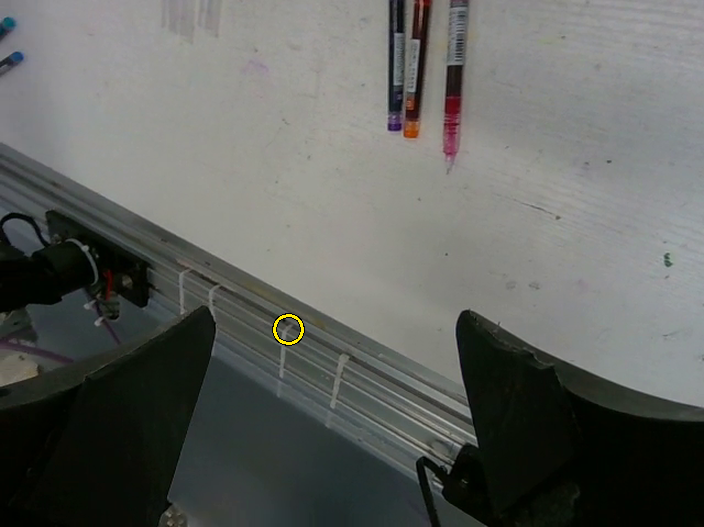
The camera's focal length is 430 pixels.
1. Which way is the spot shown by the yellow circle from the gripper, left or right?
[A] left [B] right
A
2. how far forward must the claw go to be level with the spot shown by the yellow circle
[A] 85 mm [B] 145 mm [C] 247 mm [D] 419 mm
B
